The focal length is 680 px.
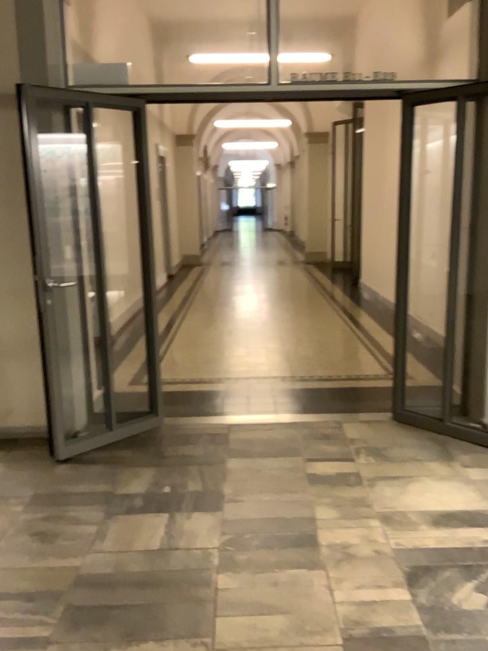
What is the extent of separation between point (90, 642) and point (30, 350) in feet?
7.64

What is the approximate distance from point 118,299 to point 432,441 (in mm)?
2306

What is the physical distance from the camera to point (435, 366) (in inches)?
190

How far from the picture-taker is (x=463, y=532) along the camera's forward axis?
3.00 m

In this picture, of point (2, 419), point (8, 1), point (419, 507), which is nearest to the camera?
point (419, 507)

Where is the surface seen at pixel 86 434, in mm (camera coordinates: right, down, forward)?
(-981, 685, 4231)

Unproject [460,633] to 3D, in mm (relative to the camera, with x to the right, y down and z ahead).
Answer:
(758, 1075, 2317)

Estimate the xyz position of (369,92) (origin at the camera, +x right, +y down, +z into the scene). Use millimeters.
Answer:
(790, -1462, 4259)

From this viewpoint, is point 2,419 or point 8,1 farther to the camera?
point 2,419

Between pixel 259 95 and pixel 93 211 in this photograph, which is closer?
pixel 93 211

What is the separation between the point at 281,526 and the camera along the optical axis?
311 cm

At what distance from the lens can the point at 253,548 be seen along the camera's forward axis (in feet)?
9.58

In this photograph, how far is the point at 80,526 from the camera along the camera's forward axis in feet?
10.4

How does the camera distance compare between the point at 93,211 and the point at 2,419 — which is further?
the point at 2,419

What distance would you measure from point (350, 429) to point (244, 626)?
2.12 m

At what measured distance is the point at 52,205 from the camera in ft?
12.9

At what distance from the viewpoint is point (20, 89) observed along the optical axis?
378 cm

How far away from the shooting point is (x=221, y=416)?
4.60 metres

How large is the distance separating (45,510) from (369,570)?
161 centimetres

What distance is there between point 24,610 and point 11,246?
2380 mm

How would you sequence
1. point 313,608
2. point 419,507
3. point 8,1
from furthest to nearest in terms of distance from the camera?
point 8,1 > point 419,507 > point 313,608

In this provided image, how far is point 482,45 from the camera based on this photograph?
4.07 m

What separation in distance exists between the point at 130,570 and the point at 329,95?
3.06m
